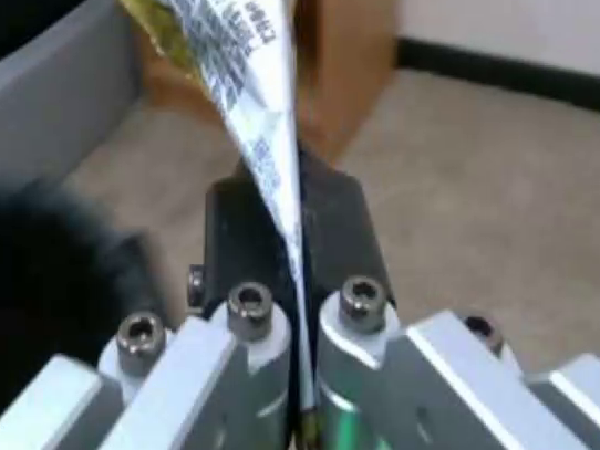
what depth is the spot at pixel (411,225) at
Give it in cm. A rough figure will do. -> 80 centimeters
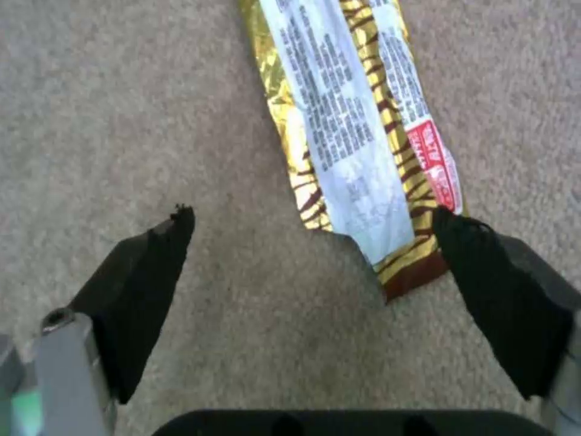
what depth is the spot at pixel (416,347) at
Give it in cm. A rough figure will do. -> 13 centimeters
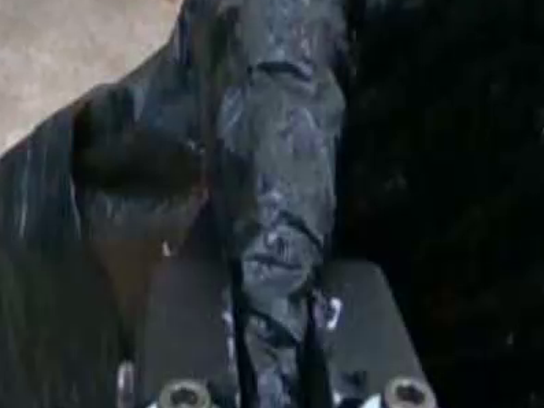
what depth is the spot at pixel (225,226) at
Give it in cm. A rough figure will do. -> 11 centimeters
